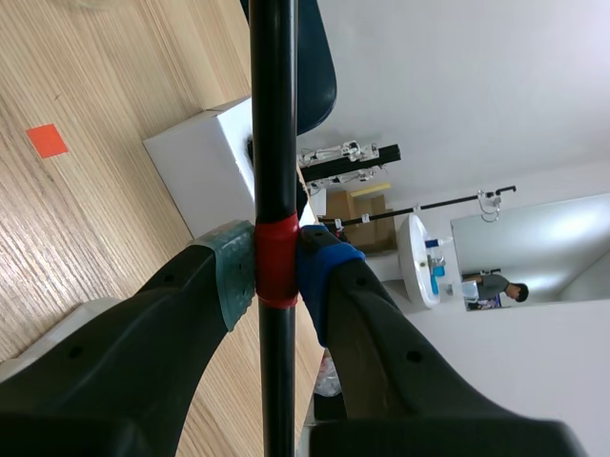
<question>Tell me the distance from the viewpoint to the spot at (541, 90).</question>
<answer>1706 millimeters.</answer>
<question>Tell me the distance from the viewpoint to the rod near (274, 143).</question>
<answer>98 millimeters.</answer>
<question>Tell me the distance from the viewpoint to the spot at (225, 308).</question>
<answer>105 millimeters.</answer>
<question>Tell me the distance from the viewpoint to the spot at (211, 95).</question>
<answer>423 millimeters.</answer>
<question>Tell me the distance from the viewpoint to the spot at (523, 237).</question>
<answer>2307 millimeters.</answer>
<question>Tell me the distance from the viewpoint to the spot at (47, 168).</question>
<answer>234 millimeters.</answer>
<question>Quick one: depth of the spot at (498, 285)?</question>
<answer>2289 millimeters.</answer>
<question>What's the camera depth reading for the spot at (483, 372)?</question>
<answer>2163 millimeters.</answer>
